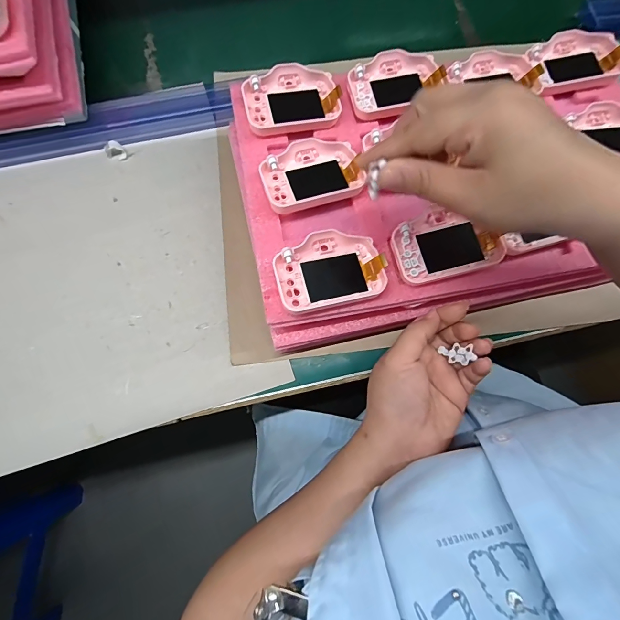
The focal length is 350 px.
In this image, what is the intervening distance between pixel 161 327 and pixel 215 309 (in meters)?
0.055

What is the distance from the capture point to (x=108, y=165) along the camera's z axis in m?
0.380

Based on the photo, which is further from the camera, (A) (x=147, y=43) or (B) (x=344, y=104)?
(A) (x=147, y=43)

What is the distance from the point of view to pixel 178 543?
3.872ft

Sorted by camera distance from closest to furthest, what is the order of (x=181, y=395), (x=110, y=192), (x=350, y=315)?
(x=350, y=315)
(x=181, y=395)
(x=110, y=192)

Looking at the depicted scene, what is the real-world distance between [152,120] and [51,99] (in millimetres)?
100

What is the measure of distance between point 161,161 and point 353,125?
0.213 metres

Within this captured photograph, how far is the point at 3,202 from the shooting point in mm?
371

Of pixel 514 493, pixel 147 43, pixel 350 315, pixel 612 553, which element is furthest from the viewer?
pixel 147 43

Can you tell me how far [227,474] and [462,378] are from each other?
4.015ft

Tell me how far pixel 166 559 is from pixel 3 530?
0.561 metres

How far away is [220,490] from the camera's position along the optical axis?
127.2cm

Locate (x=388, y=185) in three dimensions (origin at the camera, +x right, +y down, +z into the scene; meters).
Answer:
(0.047, -0.075, 0.209)

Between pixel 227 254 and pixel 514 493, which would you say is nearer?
pixel 514 493

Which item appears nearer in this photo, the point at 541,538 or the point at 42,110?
the point at 541,538

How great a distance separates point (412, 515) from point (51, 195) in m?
0.451

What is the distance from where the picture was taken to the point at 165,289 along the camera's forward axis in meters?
0.346

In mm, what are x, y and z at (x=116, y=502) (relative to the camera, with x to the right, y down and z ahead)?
(-582, 581, 1050)

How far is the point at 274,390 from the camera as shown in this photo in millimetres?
327

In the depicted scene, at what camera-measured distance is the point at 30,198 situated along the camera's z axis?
37.4 centimetres

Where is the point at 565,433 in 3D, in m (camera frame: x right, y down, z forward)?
(0.156, 0.076, 0.213)

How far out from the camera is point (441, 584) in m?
0.172

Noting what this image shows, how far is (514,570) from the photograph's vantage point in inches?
6.96
